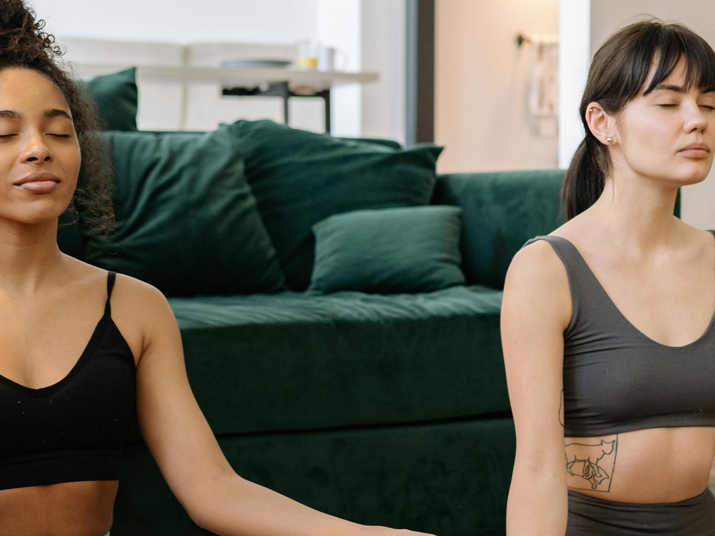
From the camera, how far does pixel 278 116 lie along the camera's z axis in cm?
726

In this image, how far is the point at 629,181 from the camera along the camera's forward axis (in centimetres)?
184

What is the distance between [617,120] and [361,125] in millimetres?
4824

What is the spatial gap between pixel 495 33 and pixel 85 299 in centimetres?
575

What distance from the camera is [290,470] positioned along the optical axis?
248 cm

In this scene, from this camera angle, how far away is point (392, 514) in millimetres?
2584

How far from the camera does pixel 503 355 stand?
2.41 m

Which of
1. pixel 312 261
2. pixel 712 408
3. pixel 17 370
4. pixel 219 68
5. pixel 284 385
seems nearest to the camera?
pixel 17 370

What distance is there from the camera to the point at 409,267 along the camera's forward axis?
3003 mm

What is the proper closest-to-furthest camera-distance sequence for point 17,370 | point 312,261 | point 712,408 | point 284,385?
point 17,370 → point 712,408 → point 284,385 → point 312,261

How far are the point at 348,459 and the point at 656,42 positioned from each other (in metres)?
1.10

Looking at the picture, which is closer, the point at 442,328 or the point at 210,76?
the point at 442,328

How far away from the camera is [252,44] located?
6927 mm

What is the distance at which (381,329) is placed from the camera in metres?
2.58

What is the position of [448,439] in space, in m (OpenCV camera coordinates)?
(0.18, 0.34, 2.63)

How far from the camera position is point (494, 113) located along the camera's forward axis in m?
7.19

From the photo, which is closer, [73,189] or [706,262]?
[73,189]

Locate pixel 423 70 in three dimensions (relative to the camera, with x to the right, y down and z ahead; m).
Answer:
(0.33, -0.97, 6.55)

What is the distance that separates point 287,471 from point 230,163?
914mm

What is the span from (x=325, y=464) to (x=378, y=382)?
0.19 metres

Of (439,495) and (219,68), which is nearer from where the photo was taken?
(439,495)

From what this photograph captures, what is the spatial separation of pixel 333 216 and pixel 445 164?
12.3ft

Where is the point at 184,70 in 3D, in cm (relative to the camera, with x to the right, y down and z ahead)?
(-74, -84, 566)
